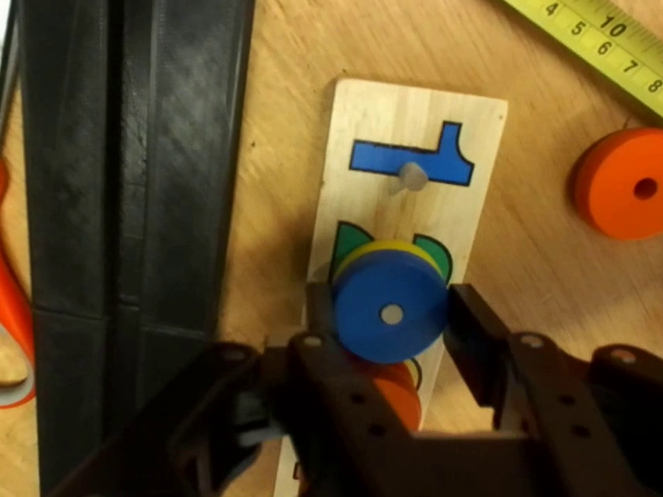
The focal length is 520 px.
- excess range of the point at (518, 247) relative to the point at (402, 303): 32 mm
